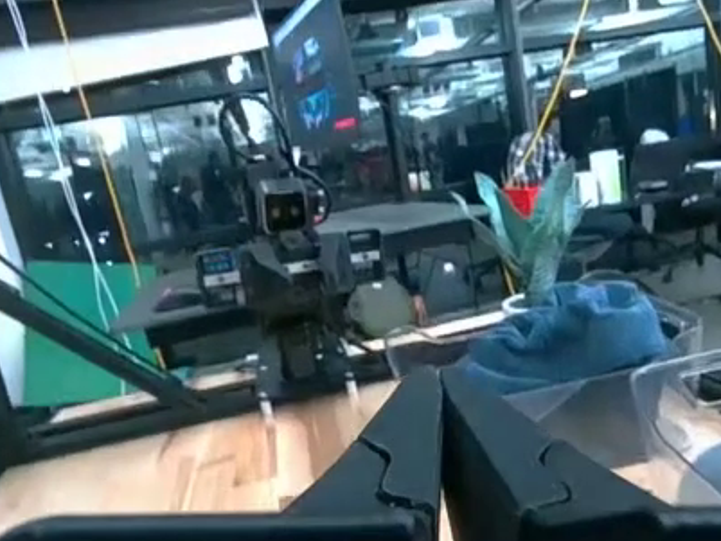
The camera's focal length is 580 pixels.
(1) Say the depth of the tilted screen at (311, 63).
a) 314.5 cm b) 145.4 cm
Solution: b
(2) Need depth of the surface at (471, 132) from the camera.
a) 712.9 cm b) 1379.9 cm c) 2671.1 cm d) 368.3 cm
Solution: d
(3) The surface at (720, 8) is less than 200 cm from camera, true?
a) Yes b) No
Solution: b
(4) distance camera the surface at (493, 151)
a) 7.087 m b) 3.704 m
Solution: b
